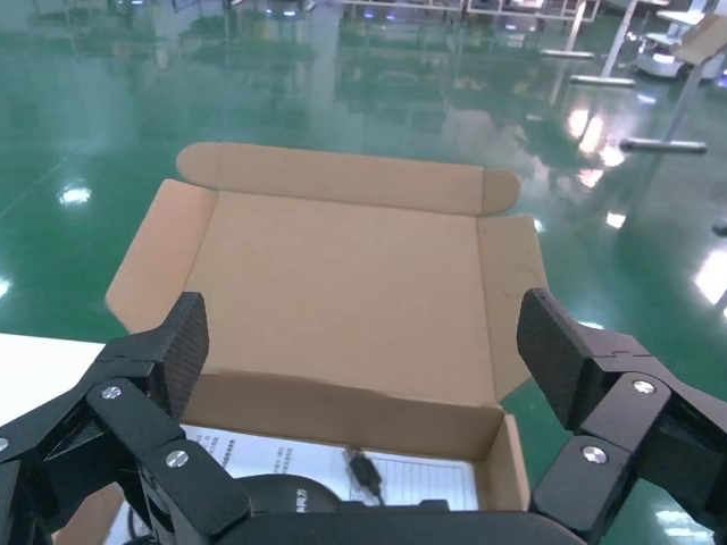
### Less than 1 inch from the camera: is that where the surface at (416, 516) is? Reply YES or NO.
NO

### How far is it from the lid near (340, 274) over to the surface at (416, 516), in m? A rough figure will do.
0.32

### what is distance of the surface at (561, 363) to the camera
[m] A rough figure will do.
0.13

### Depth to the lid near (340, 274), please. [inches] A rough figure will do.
15

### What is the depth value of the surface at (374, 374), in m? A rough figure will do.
0.34

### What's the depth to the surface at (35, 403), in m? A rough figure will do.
0.36

